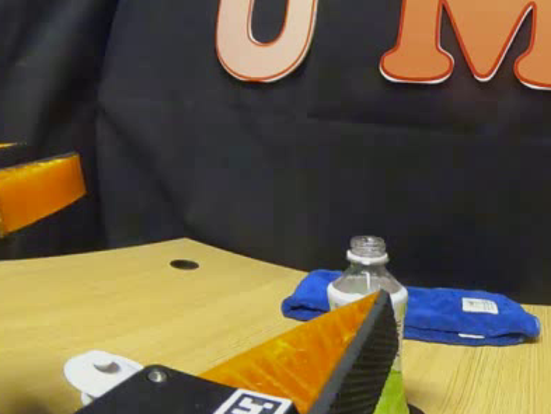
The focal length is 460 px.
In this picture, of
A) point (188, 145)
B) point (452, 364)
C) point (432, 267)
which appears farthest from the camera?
point (188, 145)

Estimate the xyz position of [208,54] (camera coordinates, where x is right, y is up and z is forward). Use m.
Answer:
(-0.156, 0.328, 0.874)

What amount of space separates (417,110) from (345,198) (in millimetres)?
202

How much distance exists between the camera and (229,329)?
1.930 feet

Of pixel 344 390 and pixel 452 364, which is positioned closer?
pixel 344 390

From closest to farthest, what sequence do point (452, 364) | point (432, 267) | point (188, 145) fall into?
point (452, 364)
point (432, 267)
point (188, 145)

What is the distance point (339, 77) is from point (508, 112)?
0.922 feet

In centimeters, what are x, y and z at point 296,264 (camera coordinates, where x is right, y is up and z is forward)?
(3.2, -11.5, 81.6)

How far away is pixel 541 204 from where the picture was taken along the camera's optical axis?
539 mm

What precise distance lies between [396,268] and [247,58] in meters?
0.49

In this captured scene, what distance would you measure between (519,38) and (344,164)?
352 millimetres

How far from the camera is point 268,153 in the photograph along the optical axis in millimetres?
808

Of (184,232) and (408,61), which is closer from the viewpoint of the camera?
(408,61)

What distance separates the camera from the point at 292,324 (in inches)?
23.49

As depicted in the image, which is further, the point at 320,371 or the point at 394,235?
the point at 394,235

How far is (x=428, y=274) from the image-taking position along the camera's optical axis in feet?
2.19

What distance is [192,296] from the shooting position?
68.1 centimetres

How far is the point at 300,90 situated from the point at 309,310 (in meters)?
0.40

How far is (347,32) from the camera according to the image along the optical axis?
0.67 m

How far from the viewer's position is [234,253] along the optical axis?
0.90 meters

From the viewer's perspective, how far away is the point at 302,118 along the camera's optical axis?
75.0 cm

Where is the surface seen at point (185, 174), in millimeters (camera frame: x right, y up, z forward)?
(-194, 65, 951)

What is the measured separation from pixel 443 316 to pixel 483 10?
0.49 m
